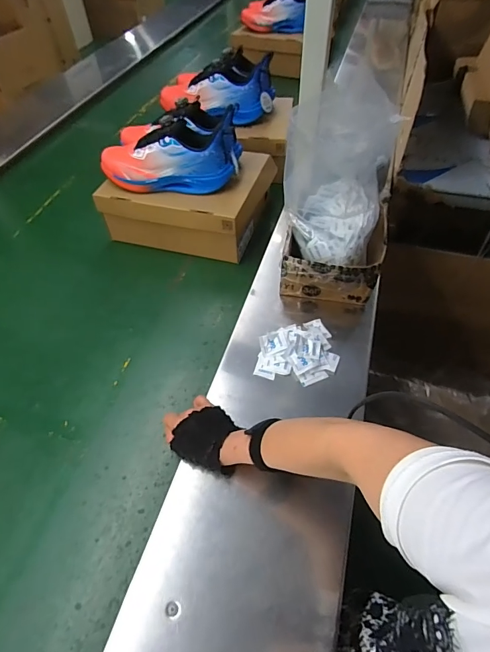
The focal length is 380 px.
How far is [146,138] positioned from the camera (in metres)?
0.752

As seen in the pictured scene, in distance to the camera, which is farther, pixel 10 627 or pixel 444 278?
pixel 444 278

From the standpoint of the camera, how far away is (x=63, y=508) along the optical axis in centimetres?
52.6

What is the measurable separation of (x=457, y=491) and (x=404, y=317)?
1113 millimetres

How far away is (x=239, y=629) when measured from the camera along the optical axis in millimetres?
417

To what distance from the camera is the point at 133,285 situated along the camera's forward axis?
2.538ft

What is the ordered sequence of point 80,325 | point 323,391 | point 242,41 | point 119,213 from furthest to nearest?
point 242,41 → point 119,213 → point 80,325 → point 323,391

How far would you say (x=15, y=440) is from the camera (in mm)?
592

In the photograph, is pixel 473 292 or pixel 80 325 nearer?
pixel 80 325

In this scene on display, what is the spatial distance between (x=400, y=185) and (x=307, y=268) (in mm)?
464

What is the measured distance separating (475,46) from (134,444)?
1.392 meters

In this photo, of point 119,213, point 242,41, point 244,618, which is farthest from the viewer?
point 242,41

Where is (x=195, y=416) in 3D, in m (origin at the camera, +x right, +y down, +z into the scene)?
(-0.067, 0.123, 0.521)

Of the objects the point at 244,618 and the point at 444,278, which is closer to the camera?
the point at 244,618

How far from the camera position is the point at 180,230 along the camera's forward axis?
0.770 m

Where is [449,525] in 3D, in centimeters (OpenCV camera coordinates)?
(11.5, 11.2, 21.5)

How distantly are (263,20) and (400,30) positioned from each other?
1290 millimetres

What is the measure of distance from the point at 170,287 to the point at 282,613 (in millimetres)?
563

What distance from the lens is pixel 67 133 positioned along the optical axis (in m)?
1.203

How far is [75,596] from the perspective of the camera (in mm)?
465

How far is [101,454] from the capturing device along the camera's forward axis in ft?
1.882

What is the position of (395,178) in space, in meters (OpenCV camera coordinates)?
(0.370, -0.363, 0.939)

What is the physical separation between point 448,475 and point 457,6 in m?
1.438
